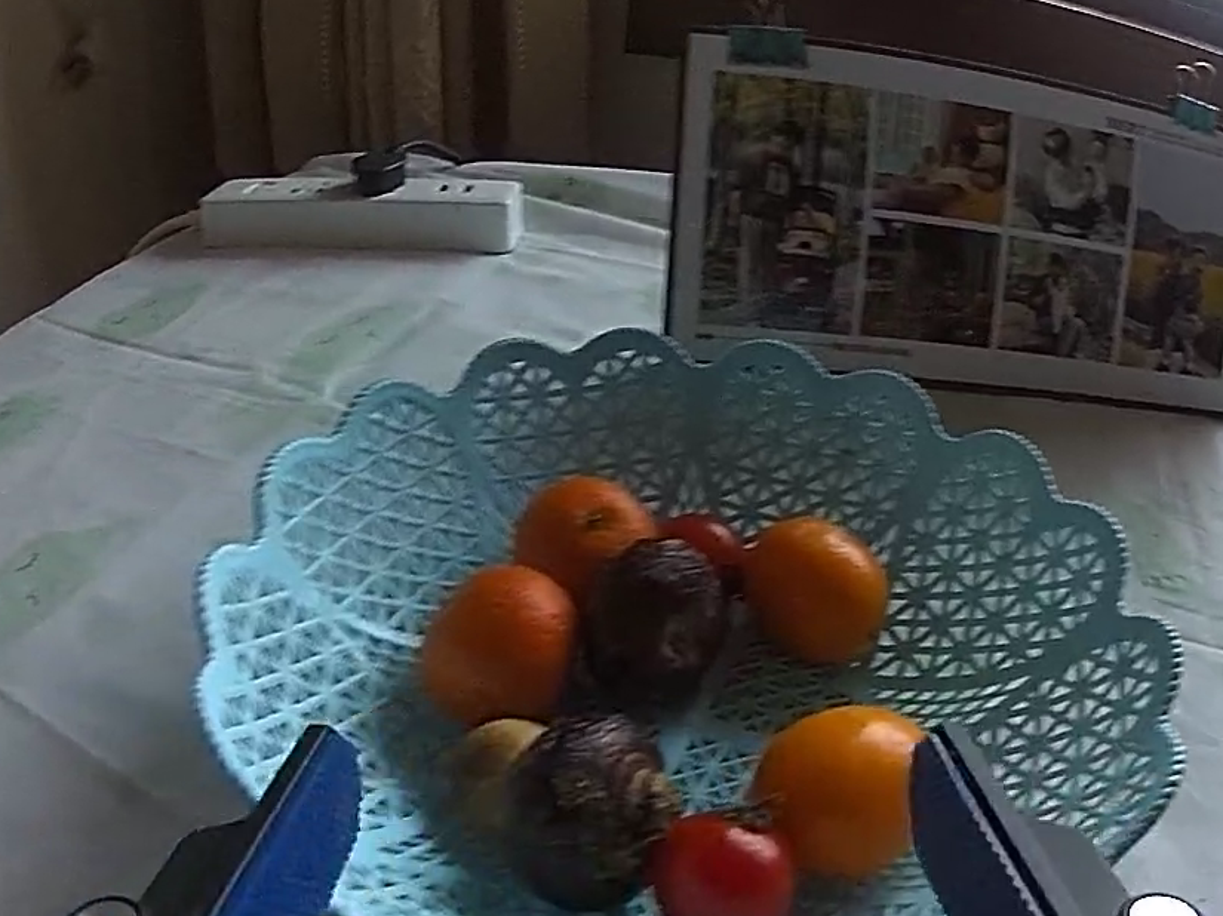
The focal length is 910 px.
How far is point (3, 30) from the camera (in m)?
0.536
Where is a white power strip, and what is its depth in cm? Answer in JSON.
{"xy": [252, 212], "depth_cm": 46.7}
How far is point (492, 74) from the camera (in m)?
0.729
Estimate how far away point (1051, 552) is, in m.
0.222
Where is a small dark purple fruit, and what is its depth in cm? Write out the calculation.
Position in the image: (590, 787)
Edge pixels: (512, 769), (654, 843)
Span in the image = √((654 - 512)² + (843 - 769)²) = 160 px
Actual span ≈ 3.1 cm
Depth = focal length × actual span / span in the image = 910 × 3.1 / 160 = 17.6 cm
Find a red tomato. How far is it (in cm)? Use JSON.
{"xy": [722, 881], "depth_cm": 15.5}
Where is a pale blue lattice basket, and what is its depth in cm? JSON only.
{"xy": [1010, 633], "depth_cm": 22.2}
